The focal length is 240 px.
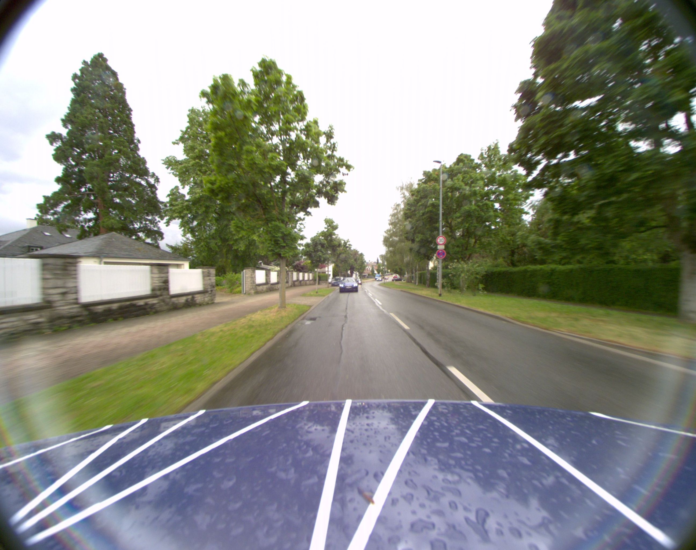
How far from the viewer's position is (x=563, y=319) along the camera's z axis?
8730 mm

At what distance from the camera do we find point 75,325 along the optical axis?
21.2ft

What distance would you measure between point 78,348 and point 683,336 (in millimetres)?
14339

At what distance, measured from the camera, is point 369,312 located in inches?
448

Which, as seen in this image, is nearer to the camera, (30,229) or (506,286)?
(506,286)

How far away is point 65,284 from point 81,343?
6.10ft

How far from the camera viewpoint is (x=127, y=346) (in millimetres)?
5447

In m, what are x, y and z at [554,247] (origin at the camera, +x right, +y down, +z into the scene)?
(7.04, -1.05, 8.38)

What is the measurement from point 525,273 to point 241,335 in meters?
21.0

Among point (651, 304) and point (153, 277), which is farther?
point (651, 304)

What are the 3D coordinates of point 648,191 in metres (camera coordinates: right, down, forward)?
(6.72, -1.94, 5.50)

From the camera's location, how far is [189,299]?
1102cm

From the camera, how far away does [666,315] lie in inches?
414

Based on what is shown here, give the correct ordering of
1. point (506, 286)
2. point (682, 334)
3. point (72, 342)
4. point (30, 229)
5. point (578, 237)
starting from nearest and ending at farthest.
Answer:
point (72, 342) < point (682, 334) < point (578, 237) < point (506, 286) < point (30, 229)

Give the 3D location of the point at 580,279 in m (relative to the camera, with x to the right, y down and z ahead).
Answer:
(13.56, 0.13, 14.36)

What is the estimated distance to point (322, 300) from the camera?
15979 millimetres

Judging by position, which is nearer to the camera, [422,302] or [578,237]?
[578,237]

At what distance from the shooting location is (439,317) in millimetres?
9437

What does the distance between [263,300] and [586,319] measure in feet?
50.3

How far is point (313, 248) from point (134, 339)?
48.1ft

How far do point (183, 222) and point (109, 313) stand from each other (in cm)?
1998

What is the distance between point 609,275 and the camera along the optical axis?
12.8m

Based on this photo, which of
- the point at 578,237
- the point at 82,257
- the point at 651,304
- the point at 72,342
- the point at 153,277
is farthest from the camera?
the point at 82,257
